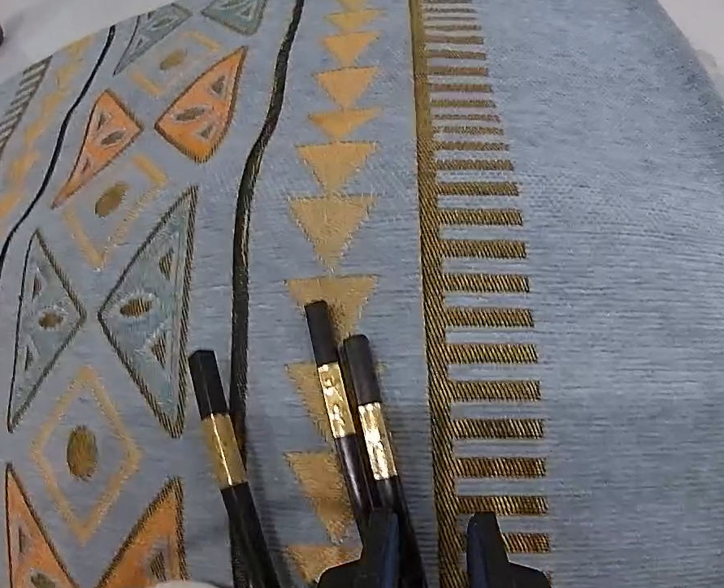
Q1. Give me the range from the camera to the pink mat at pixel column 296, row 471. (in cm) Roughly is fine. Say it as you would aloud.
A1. Not visible.

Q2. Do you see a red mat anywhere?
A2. Nope.

Q3. For this image, determine the depth of the patterned blue mat at pixel column 622, row 231. (in cm) Roughly is fine. Say it as you would aloud.
A3. Fourteen centimetres.

